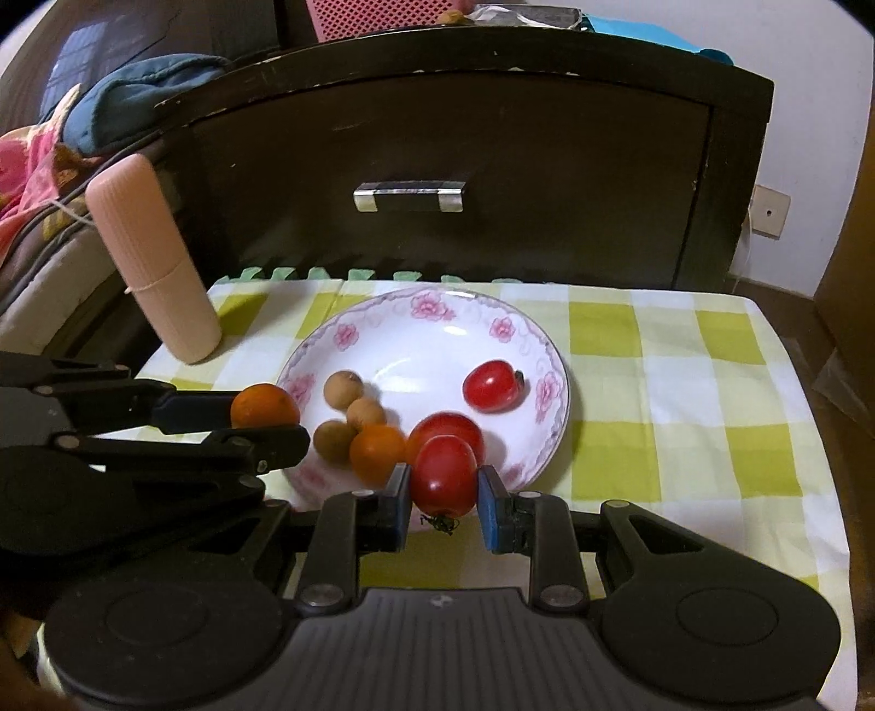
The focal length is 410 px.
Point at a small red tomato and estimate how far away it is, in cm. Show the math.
Location: (493, 386)
Edge pixels: (477, 410), (509, 364)
Size in pixels = √((509 - 477)² + (410 - 364)²) = 56 px
Physical size ≈ 3.4 cm
Depth = focal length · physical size / size in pixels = 410 · 3.4 / 56 = 24.9 cm
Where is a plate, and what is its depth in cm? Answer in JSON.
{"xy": [411, 344], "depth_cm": 29.6}
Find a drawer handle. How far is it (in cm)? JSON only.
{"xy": [393, 196], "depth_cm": 29.6}
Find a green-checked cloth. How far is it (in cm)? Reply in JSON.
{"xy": [690, 423], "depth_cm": 23.3}
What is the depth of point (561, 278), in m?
0.333
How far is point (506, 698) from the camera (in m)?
0.037
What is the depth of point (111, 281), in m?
0.308
